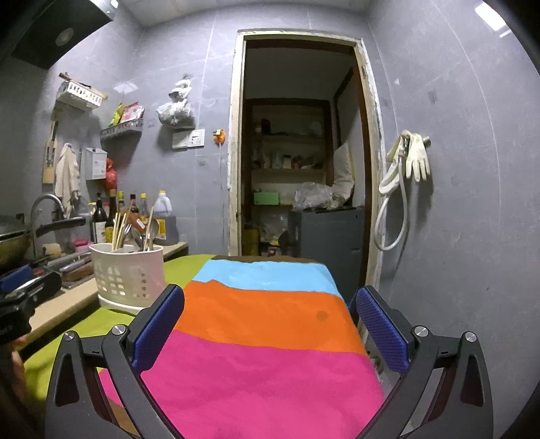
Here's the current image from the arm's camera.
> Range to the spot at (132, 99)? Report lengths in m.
0.876 metres from the camera.
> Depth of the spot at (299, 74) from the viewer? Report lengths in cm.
Estimated at 159.1 centimetres.
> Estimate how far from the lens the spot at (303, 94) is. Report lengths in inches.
About 77.4 inches.
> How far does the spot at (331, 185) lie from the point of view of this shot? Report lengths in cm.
208.2 centimetres.
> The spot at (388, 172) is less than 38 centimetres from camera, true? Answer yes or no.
No
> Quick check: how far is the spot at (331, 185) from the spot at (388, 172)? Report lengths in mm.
Approximately 1278 millimetres.
